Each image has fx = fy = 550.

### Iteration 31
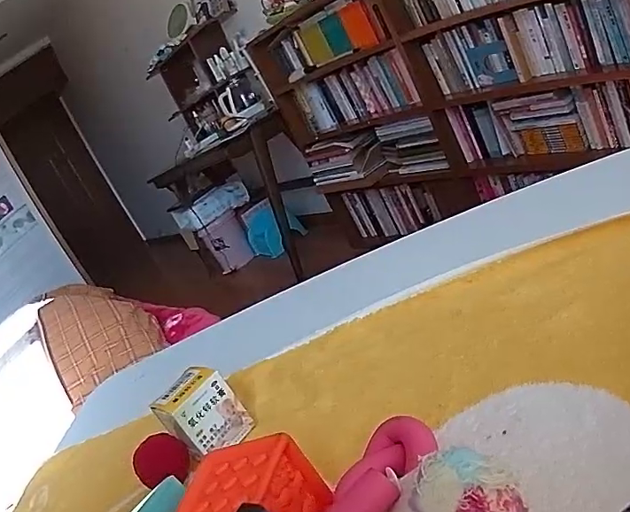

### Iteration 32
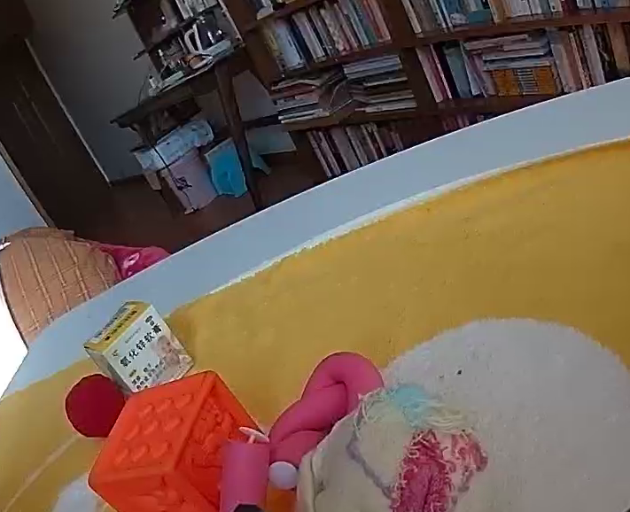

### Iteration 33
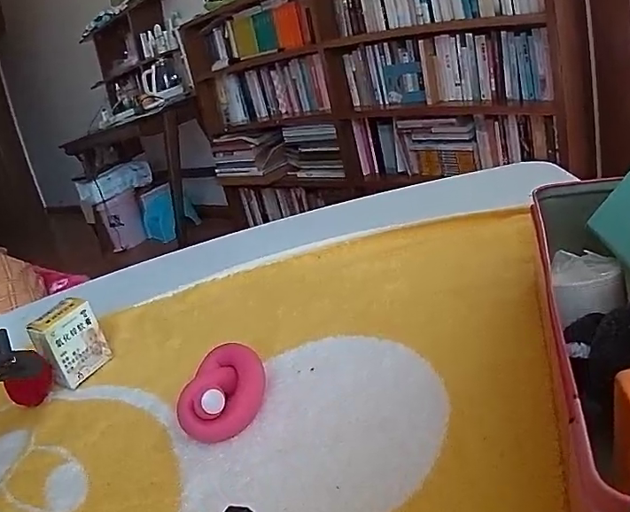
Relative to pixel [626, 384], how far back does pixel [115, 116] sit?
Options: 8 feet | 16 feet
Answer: 8 feet
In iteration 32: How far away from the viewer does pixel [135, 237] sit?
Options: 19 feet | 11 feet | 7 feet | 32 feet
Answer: 11 feet
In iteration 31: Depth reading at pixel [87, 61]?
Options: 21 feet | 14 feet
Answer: 14 feet
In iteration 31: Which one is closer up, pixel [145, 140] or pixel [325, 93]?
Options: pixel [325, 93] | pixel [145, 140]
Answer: pixel [325, 93]
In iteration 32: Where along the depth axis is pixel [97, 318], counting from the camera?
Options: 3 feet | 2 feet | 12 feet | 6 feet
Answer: 2 feet
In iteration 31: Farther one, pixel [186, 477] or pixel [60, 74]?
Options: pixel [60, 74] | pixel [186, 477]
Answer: pixel [60, 74]
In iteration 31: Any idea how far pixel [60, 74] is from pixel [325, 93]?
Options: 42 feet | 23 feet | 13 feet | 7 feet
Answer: 13 feet
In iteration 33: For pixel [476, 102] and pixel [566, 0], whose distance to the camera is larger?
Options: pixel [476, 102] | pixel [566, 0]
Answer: pixel [476, 102]
